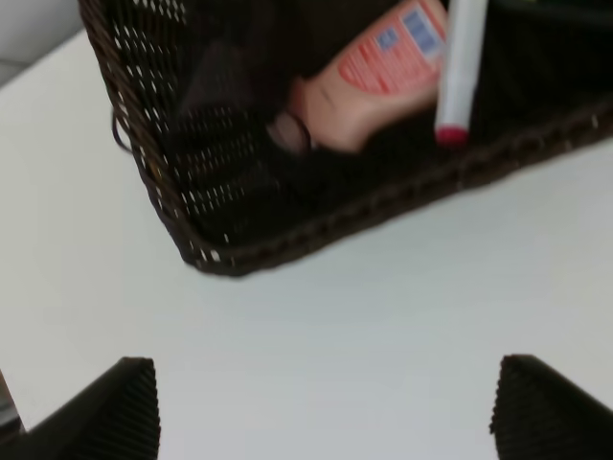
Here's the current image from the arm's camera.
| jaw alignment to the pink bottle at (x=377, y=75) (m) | 0.03 to the right, 0.03 up |
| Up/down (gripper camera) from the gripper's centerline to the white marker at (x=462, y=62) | up |
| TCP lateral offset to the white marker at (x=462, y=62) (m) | 0.06 to the right |
